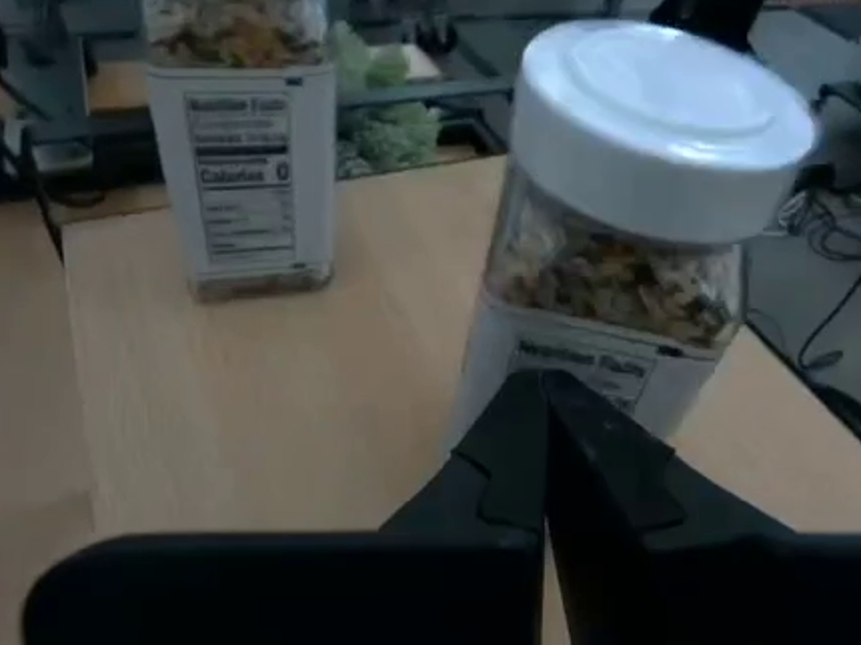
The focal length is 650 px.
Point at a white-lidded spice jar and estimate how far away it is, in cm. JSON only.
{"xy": [241, 83], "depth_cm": 14.7}
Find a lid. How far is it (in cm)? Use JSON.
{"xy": [663, 137], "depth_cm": 8.8}
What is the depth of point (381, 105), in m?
0.337
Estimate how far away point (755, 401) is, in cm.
19.5
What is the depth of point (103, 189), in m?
0.438
